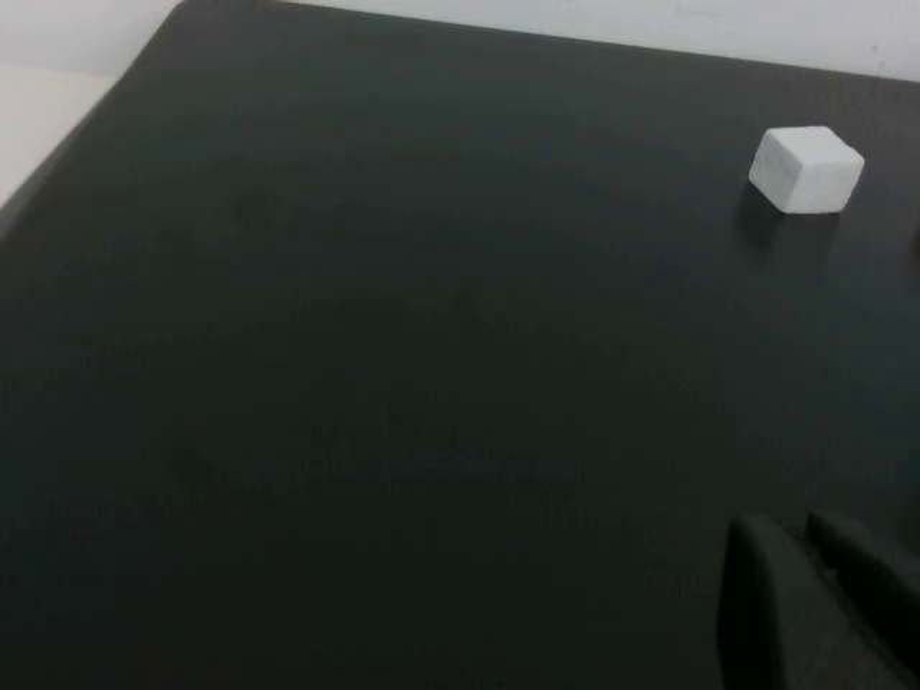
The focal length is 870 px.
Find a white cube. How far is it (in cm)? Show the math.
Pixel: (807, 171)
Edge pixels: (806, 127), (806, 213)
Span in the image = 213 - 127 = 86 px
Real span ≈ 4.3 cm
Distance = focal length · real span / span in the image = 870 · 4.3 / 86 = 43.5 cm
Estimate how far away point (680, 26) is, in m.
0.57
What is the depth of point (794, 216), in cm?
41.1
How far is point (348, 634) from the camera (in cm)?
21.0
